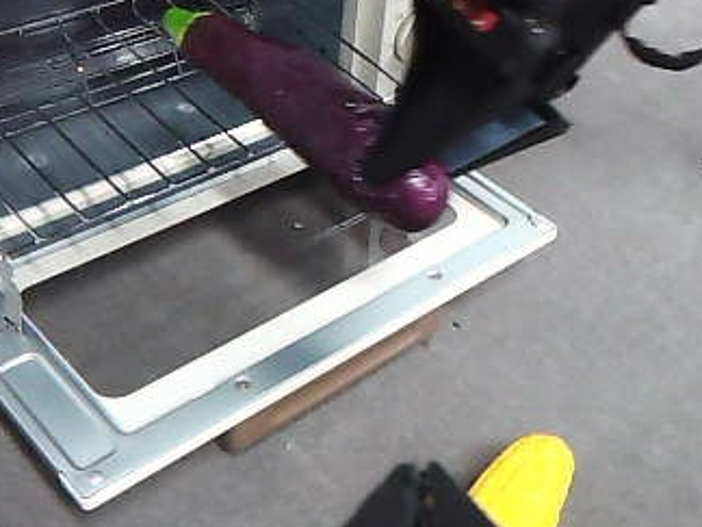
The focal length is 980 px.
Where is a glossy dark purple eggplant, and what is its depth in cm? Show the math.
Location: (310, 105)
Edge pixels: (282, 139), (340, 72)
Span in the image = sqrt((340 - 282)**2 + (139 - 72)**2) = 89 px
True span ~ 4.1 cm
Distance from the camera = focal length * true span / span in the image = 980 * 4.1 / 89 = 45.1 cm
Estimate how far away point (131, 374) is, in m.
0.493
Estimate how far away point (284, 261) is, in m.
0.565
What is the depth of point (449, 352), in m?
0.531
